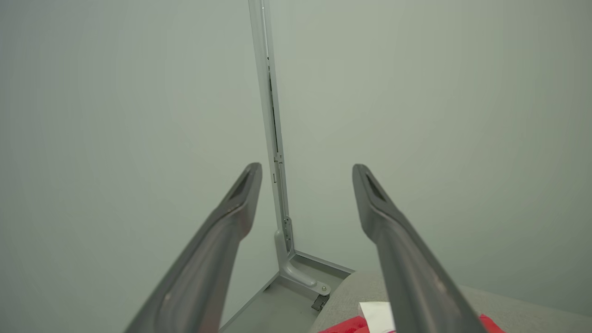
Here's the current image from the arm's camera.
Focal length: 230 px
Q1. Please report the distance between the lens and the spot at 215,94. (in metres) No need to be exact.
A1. About 0.58 metres from the camera.

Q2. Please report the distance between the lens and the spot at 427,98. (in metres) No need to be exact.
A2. About 0.58 metres from the camera.

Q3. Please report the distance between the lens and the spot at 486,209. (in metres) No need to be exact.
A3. About 0.56 metres from the camera.

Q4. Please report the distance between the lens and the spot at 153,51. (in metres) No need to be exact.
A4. About 0.45 metres from the camera.

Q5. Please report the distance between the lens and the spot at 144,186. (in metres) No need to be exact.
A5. About 0.46 metres from the camera.

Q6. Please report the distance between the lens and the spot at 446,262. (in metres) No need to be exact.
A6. About 0.63 metres from the camera.

